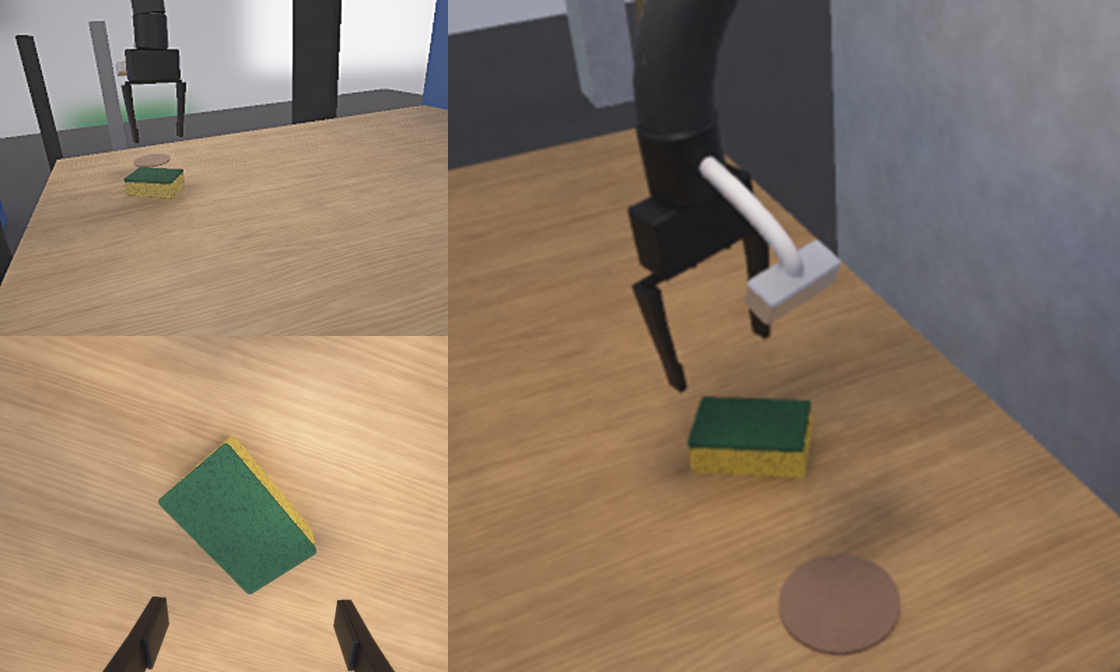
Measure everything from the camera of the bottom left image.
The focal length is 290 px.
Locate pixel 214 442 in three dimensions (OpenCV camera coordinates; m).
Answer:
(-0.006, -0.047, 0.226)

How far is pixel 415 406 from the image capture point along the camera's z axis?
19.0 centimetres

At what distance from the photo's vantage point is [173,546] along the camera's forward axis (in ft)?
0.880

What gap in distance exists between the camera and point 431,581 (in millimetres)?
235

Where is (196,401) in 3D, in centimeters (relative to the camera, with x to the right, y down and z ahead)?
(-1.8, -7.4, 21.7)

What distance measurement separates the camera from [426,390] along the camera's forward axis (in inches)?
7.27

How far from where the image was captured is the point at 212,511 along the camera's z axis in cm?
20.7

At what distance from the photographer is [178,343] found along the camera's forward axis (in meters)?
0.205

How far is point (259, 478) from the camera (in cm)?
20.1

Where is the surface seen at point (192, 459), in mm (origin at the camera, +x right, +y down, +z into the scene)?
(-23, -35, 234)

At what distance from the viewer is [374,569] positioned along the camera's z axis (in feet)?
0.791

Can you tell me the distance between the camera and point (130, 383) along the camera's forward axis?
22.2cm
